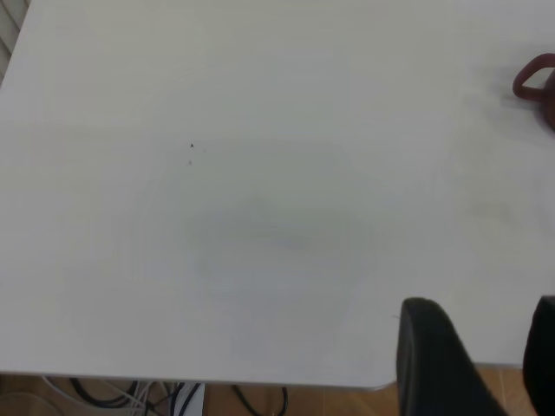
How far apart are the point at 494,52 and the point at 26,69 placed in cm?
50.9

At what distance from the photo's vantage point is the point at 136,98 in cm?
56.0

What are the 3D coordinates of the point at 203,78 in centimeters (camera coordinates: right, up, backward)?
(-8.6, 14.6, -57.2)

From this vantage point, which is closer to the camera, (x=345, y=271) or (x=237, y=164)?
(x=345, y=271)

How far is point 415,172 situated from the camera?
1.718ft

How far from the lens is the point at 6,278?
474 mm

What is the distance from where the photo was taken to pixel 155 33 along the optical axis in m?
0.598

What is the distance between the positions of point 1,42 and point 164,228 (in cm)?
29.3

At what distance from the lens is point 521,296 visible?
18.49 inches

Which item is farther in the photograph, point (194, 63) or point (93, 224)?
point (194, 63)

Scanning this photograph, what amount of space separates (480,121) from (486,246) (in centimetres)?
14.1

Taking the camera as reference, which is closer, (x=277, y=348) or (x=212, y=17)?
(x=277, y=348)

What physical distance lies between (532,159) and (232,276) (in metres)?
0.316

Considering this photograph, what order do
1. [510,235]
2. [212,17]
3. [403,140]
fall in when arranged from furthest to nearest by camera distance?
[212,17] → [403,140] → [510,235]

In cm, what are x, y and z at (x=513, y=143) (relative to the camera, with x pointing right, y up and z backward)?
(23.2, 7.2, -54.0)

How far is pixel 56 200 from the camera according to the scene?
50.7 centimetres

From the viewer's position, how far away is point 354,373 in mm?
441

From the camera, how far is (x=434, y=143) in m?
0.539

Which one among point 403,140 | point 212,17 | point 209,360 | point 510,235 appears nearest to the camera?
point 209,360

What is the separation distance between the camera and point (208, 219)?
499 millimetres

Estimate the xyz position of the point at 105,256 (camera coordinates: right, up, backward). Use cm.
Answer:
(-16.1, -3.9, -48.2)

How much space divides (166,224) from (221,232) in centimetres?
5.3

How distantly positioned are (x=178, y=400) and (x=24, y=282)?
0.697 m
